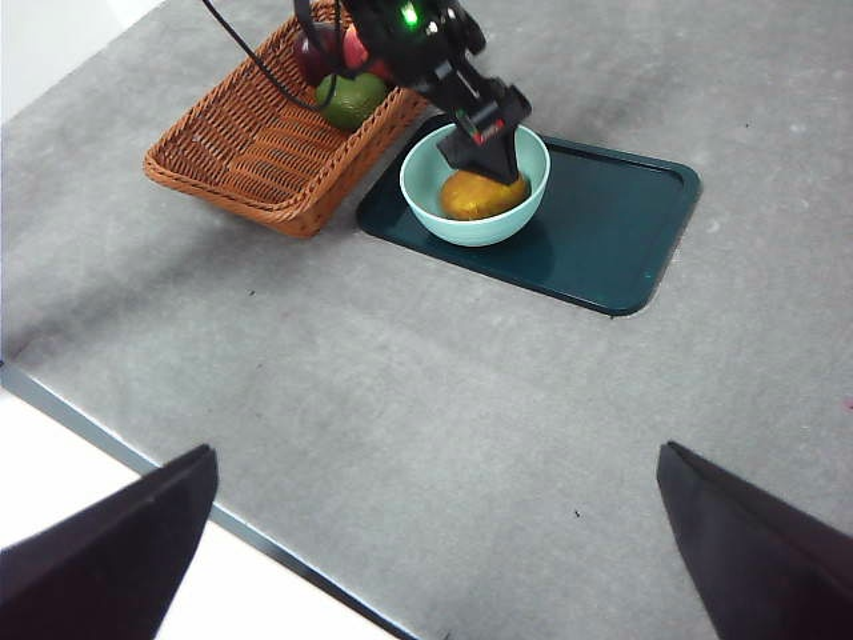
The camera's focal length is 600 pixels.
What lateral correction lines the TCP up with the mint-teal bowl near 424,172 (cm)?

1.1 cm left

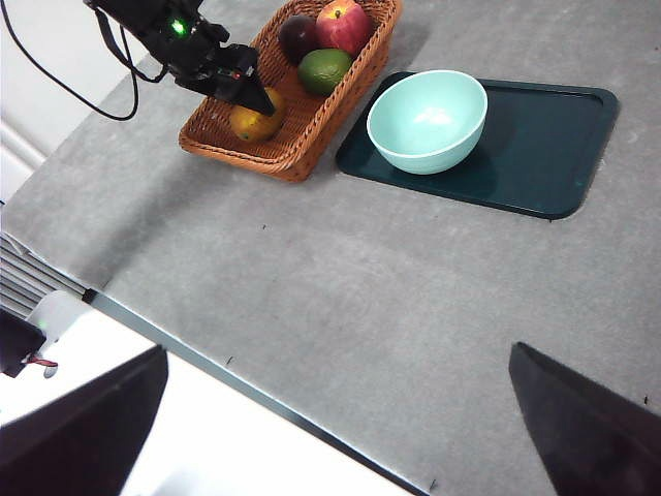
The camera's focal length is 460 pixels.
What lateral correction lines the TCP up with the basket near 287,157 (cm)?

5.5 cm left

